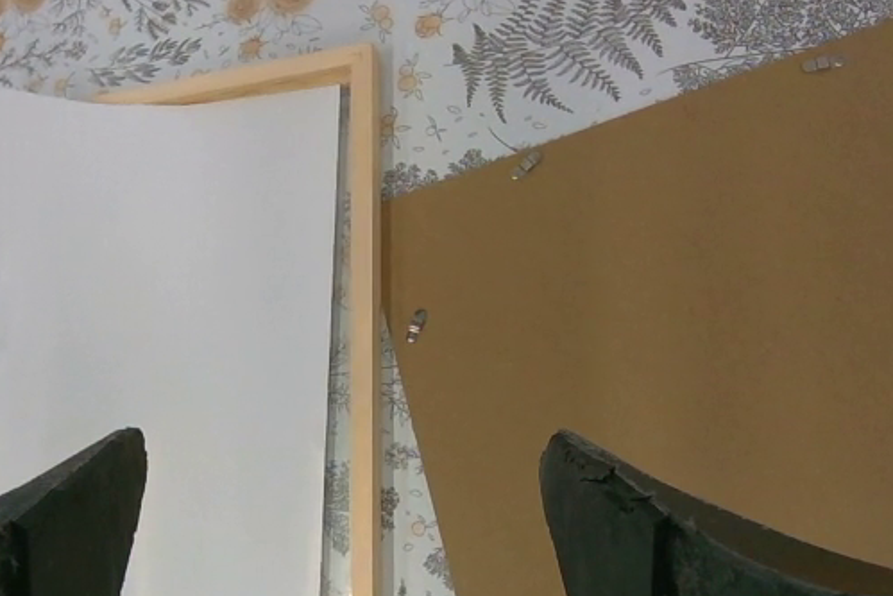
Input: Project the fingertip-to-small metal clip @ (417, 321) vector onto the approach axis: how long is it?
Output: approx. 238 mm
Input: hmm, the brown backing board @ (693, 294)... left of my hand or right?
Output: right
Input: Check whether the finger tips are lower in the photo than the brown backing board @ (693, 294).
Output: yep
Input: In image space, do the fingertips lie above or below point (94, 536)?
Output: above
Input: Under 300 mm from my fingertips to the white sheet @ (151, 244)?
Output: nope
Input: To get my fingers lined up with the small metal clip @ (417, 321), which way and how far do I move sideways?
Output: 51 mm to the right
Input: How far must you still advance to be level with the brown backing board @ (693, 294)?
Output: approx. 213 mm
